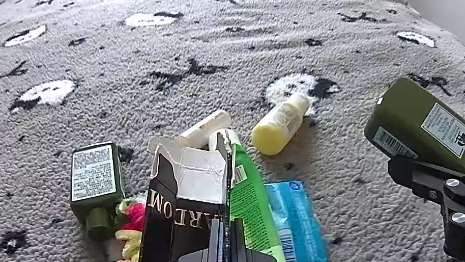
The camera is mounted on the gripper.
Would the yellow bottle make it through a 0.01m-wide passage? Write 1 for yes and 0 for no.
0

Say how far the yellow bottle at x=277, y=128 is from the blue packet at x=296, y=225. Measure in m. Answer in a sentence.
I get 0.090m.

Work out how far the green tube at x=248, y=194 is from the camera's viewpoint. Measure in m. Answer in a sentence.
I'd say 0.222m.

